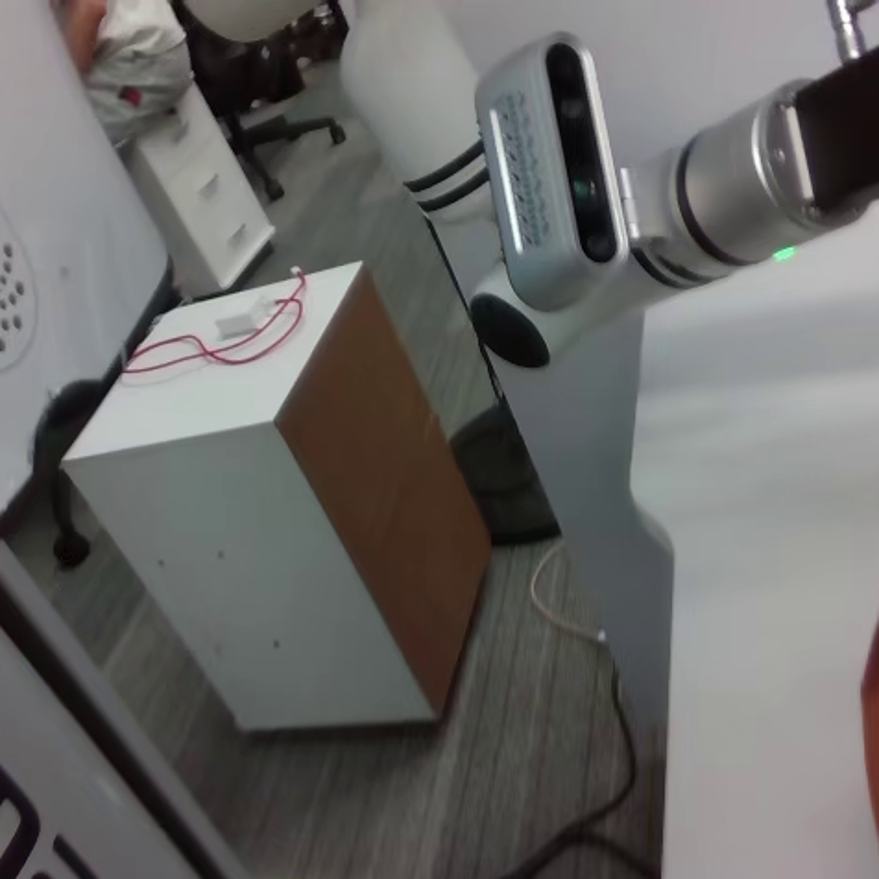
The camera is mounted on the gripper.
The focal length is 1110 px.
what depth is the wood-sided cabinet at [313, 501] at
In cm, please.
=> 120.0 cm
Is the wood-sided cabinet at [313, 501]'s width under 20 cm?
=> nope
